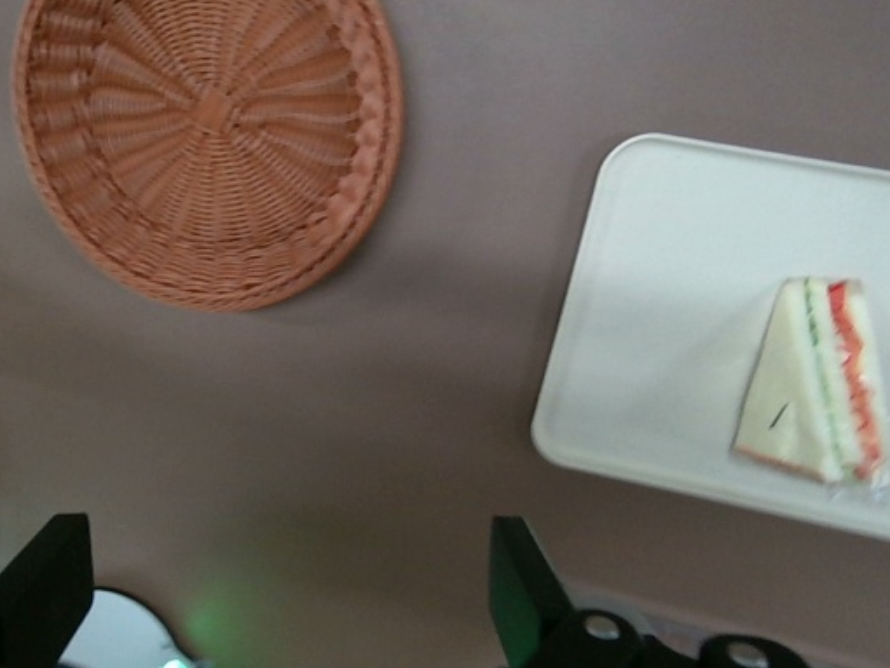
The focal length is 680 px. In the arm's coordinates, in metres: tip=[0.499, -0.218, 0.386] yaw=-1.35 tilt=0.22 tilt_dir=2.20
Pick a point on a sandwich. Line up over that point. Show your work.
Sandwich: at (814, 412)
Where the gripper would land: (426, 251)
Offset right in the picture ≈ 0.261 m
Offset up in the picture ≈ -0.090 m
Picture right, in the arm's axes = (cos(yaw), sin(yaw)) = (cos(-1.35), sin(-1.35)) = (0.219, -0.976)
Picture up, in the arm's axes = (-sin(yaw), cos(yaw)) = (0.976, 0.219)
Move = offset right × picture right + offset up × picture up = 0.261 × (0.219, -0.976) + (-0.090) × (0.976, 0.219) = (-0.031, -0.274) m
Goal = tip + move = (0.499, -0.218) + (-0.031, -0.274) = (0.468, -0.492) m
Distance to move = √((-0.031)² + (-0.274)²) = 0.276 m
Already lined up (within 0.02 m)? 0.276 ≥ 0.02, so no
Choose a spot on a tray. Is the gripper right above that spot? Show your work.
Tray: at (697, 229)
Where the gripper would land: (426, 251)
Offset right in the picture ≈ 0.194 m
Offset up in the picture ≈ 0.021 m
Picture right, in the arm's axes = (cos(yaw), sin(yaw)) = (cos(-1.35), sin(-1.35)) = (0.219, -0.976)
Picture up, in the arm's axes = (-sin(yaw), cos(yaw)) = (0.976, 0.219)
Move = offset right × picture right + offset up × picture up = 0.194 × (0.219, -0.976) + 0.021 × (0.976, 0.219) = (0.063, -0.185) m
Goal = tip + move = (0.499, -0.218) + (0.063, -0.185) = (0.562, -0.403) m
Distance to move = √(0.063² + (-0.185)²) = 0.195 m
Lined up (within 0.02 m)? 0.195 ≥ 0.02, so no
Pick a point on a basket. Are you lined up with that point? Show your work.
Basket: at (208, 70)
Where the gripper would land: (426, 251)
Offset right in the picture ≈ -0.164 m
Offset up in the picture ≈ 0.138 m
Picture right, in the arm's axes = (cos(yaw), sin(yaw)) = (cos(-1.35), sin(-1.35)) = (0.219, -0.976)
Picture up, in the arm's axes = (-sin(yaw), cos(yaw)) = (0.976, 0.219)
Move = offset right × picture right + offset up × picture up = -0.164 × (0.219, -0.976) + 0.138 × (0.976, 0.219) = (0.099, 0.190) m
Goal = tip + move = (0.499, -0.218) + (0.099, 0.190) = (0.598, -0.028) m
Distance to move = √(0.099² + 0.190²) = 0.214 m
Lined up (within 0.02 m)? 0.214 ≥ 0.02, so no
